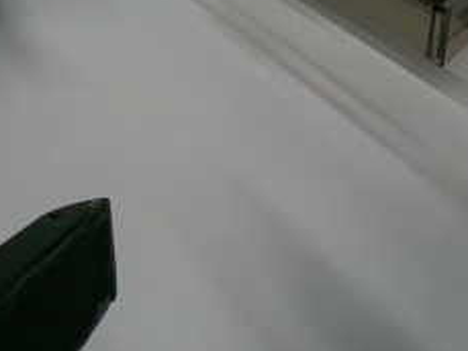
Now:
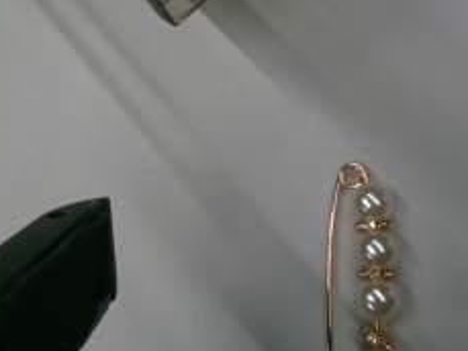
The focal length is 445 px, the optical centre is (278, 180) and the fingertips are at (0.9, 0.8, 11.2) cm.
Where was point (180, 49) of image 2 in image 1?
[405, 99]
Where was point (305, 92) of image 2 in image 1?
out of view
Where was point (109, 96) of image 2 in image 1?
[358, 128]
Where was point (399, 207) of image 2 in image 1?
out of view
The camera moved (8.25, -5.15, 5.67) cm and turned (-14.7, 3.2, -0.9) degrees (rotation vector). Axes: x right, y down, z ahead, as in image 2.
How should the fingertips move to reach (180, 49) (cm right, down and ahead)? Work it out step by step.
Same point in image 1: (405, 99)
Lens distortion: small
With the camera's turn undone = (405, 99) rotated by (14.7, -3.2, 0.9) degrees = (390, -23)
Shift in x = 390 - 180 = 210 px
Pixels from centre = 390 - 278 = 112 px
Depth = (focal length · move right - pixels from centre · move ahead) / shift = (445 · 8.25 - 112 · 5.67) / 210 = (3671.25 - 635.04) / 210 = 3036.21 / 210 = 14.5 cm
Right of the camera = (x - centre x) · depth / focal length = (180 - 278) · 14.5 / 445 = -3.2 cm
Down from the camera = (y - centre y) · depth / focal length = (49 - 180) · 14.5 / 445 = -4.3 cm
From the fingertips = (right, down, depth) - fingertips = (-3.2, -4.3, 14.5) - (0.9, 0.8, 11.2) = (-4.1, -5.1, 3.3) cm
Is that point where the fingertips would close? no
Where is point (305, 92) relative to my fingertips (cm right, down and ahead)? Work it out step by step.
Same point in image 1: out of view, so can't triangulate
Depth ≈ 13.7 cm
Right of the camera = (x - centre x) · depth / focal length = (305 - 278) · 13.7 / 445 = 0.8 cm
Down from the camera = (y - centre y) · depth / focal length = (92 - 180) · 13.7 / 445 = -2.7 cm
From the fingertips = (right, down, depth) - fingertips = (0.8, -2.7, 13.7) - (0.9, 0.8, 11.2) = (-0.1, -3.5, 2.5) cm
Is that point where the fingertips would close? no
